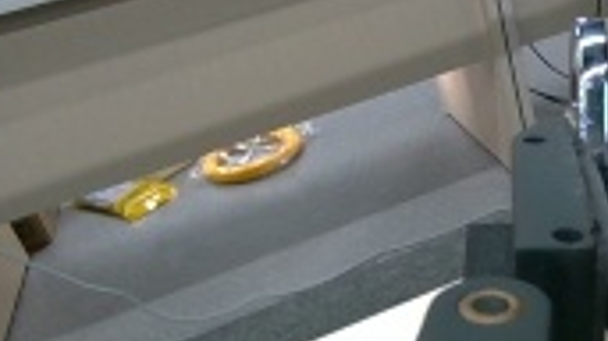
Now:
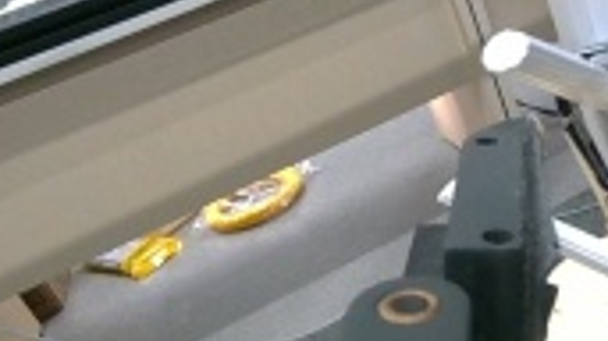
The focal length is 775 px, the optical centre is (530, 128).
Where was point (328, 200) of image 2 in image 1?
[327, 163]
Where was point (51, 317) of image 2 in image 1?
[39, 250]
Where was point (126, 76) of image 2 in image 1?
[149, 14]
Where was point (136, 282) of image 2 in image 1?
[128, 224]
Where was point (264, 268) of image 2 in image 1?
[258, 222]
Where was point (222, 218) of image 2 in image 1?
[218, 169]
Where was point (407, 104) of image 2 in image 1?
[419, 75]
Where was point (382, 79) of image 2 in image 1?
[399, 46]
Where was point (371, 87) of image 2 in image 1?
[388, 52]
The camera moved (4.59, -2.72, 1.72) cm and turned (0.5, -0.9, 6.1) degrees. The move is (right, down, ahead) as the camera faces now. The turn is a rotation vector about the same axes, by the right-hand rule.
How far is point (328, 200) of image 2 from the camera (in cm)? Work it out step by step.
Match in image 1: (327, 163)
Lens distortion: small
With the camera's turn undone = (327, 163) rotated by (-0.5, 0.9, -6.1) degrees = (345, 190)
Disparity in x = 345 - 328 = 17 px
Pixels from centre = 345 - 530 = -185 px
Depth = (focal length * move right - pixels from centre * move ahead) / disparity = (775 * 4.59 - (-185) * 1.72) / 17 = (3557.25 - (-318.2)) / 17 = 3875.45 / 17 = 228.0 cm
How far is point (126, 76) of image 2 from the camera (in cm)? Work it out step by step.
Match in image 1: (149, 14)
Lens distortion: small
With the camera's turn undone = (149, 14) rotated by (-0.5, 0.9, -6.1) degrees = (155, 62)
Disparity in x = 155 - 126 = 29 px
Pixels from centre = 155 - 530 = -375 px
Depth = (focal length * move right - pixels from centre * move ahead) / disparity = (775 * 4.59 - (-375) * 1.72) / 29 = (3557.25 - (-645)) / 29 = 4202.25 / 29 = 144.9 cm
